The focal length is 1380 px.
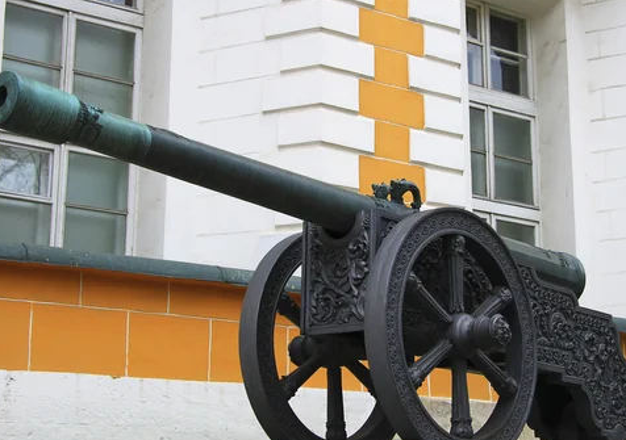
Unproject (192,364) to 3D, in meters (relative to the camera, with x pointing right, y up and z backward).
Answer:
(-0.66, -0.79, -7.50)

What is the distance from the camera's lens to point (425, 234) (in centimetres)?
537

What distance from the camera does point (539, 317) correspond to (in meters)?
5.99

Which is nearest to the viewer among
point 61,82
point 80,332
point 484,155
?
point 80,332

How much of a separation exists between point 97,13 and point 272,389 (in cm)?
458

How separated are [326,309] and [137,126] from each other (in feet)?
3.87

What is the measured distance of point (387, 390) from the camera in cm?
506

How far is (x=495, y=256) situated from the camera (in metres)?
5.70

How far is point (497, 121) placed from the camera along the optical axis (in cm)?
1167

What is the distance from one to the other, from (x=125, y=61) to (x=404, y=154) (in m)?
2.07

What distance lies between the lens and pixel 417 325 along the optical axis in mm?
5542

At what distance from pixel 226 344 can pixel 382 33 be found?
8.78 ft

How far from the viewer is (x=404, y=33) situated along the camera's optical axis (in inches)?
369

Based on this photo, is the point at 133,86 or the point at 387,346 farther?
the point at 133,86

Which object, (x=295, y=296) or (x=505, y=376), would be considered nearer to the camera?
(x=505, y=376)

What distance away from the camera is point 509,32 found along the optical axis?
39.3ft

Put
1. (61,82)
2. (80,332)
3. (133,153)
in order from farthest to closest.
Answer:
1. (61,82)
2. (80,332)
3. (133,153)

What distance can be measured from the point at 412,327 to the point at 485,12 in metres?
6.71

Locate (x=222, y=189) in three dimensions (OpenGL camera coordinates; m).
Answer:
(-0.33, 0.11, -5.08)

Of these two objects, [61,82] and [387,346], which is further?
[61,82]

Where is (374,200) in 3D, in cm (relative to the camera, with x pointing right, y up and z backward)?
(25, 8, -555)

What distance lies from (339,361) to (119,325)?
1.90m

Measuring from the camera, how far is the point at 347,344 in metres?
5.71
